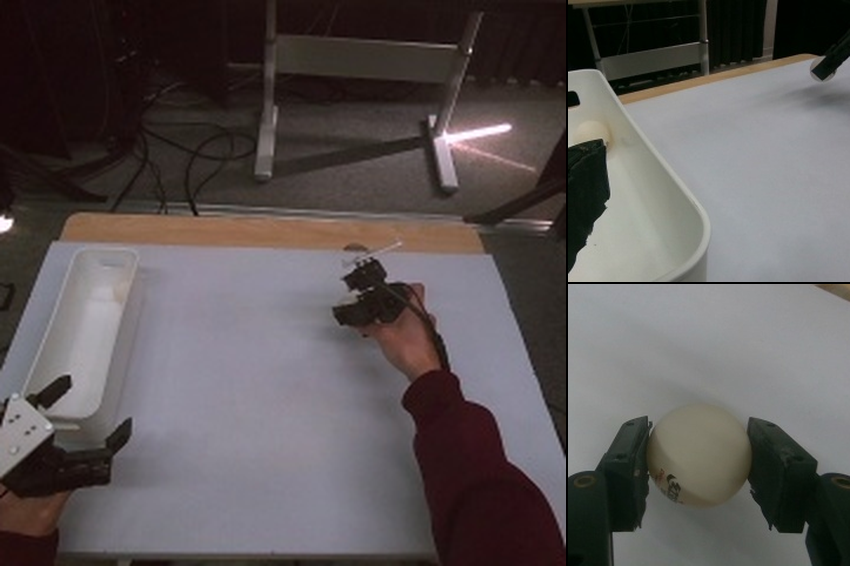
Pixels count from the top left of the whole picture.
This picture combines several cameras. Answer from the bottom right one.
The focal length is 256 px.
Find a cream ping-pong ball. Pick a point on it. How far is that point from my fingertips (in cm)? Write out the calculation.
Where the fingertips would meet: at (692, 439), depth: about 11.2 cm
Cream ping-pong ball: at (698, 457), depth: about 8.1 cm
Ahead = object depth - fingertip depth = 8.1 - 11.2 = -3.1 cm
Right of the fingertips: about 0.0 cm
Down from the fingertips: about 0.4 cm
Straight-line distance = sqrt(ahead^2 + right^2 + down^2) = sqrt((-3.1)^2 + 0.0^2 + 0.4^2) = 3.1 cm
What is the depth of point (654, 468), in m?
0.09
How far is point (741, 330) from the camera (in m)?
0.18
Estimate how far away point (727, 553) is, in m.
0.14
